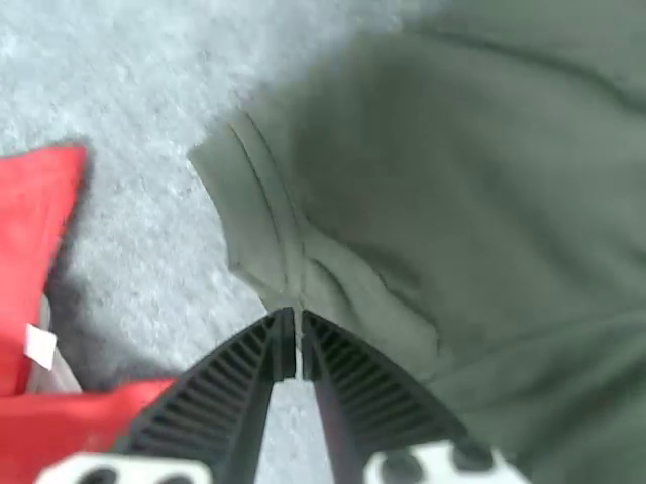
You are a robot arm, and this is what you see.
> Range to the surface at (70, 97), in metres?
About 0.196 m from the camera.
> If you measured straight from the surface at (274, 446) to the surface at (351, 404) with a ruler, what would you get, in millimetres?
I'd say 125 mm.
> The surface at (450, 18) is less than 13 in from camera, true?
yep
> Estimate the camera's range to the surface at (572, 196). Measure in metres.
About 0.176 m.
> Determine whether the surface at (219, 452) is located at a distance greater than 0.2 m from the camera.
nope
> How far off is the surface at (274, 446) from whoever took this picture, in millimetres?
It's about 201 mm away.
